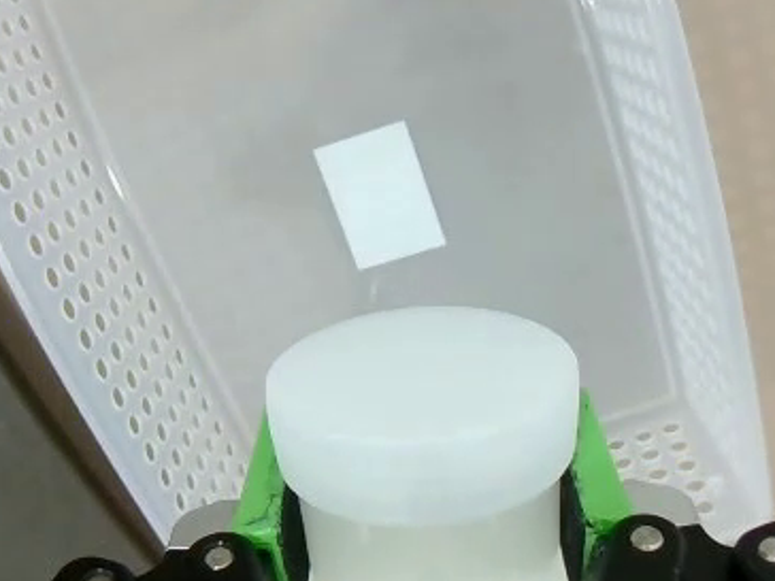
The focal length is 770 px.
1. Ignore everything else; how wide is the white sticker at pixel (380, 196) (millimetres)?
36 mm.
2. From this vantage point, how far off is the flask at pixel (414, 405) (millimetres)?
121 mm.
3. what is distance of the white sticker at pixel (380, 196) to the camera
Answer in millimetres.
282 mm.
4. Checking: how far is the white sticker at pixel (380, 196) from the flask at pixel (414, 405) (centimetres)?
16.9 cm.
